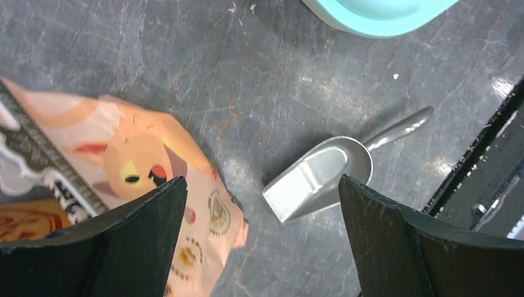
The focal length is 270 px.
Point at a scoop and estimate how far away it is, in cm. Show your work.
Pixel: (301, 193)
Edges: (274, 212), (418, 111)
Size in the image = sqrt((418 - 274)^2 + (212 - 111)^2) = 176 px
Real size ≈ 21.5 cm
Depth = focal length * real size / size in the image = 270 * 21.5 / 176 = 33.0 cm
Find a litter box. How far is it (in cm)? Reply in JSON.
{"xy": [376, 18], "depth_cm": 24.6}
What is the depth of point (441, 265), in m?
0.065
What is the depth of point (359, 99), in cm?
35.3
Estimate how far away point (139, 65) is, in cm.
32.7
